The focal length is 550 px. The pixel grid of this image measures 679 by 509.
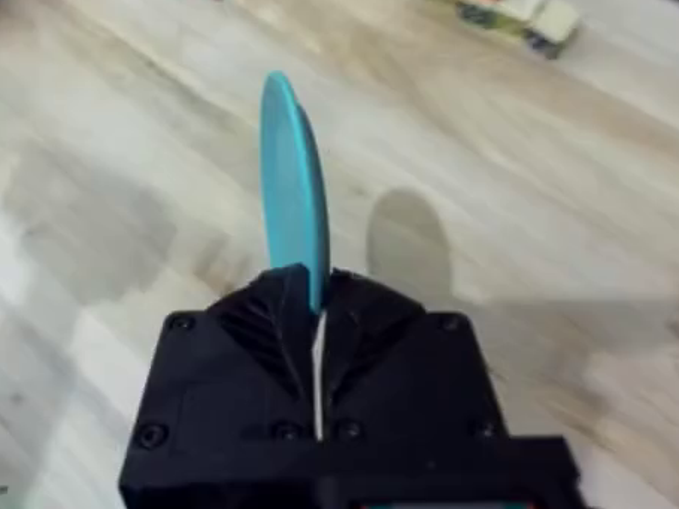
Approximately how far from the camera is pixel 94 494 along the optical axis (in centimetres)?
48.3

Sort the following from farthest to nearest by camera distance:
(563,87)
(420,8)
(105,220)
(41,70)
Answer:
(41,70)
(105,220)
(420,8)
(563,87)

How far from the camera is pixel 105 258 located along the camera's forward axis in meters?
0.51

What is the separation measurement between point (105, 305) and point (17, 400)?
0.419ft

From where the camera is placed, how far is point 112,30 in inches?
21.65

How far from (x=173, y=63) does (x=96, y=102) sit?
0.09 m

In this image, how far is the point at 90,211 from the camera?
0.53m

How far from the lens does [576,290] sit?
1.390 ft

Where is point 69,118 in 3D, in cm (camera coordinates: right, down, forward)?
(-27.9, -14.0, 54.6)

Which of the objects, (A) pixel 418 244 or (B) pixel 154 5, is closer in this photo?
(A) pixel 418 244

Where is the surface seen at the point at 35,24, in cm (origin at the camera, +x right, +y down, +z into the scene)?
(-33.2, -25.1, 57.4)

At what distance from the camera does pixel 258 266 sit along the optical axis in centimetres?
47.8

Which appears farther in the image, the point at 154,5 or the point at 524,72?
the point at 154,5

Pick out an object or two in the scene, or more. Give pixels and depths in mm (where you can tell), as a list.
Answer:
- wooden table (545, 205): 436 mm
- turquoise plate (293, 176)

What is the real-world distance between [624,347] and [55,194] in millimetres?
526

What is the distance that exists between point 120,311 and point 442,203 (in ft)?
1.01

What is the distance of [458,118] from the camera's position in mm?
459

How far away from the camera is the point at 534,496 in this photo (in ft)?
0.34
